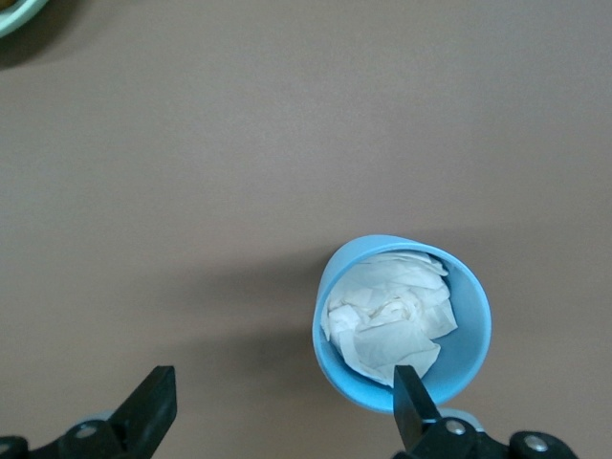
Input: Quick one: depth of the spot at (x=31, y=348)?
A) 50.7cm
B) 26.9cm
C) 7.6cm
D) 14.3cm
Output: B
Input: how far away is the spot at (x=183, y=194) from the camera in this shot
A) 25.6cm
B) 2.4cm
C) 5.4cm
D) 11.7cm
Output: A
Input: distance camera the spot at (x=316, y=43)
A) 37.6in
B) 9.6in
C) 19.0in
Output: B
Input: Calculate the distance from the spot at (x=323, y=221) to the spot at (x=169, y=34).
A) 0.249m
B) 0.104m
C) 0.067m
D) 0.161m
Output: D
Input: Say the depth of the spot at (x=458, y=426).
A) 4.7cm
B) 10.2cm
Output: B
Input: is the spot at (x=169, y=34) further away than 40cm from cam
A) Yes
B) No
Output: B
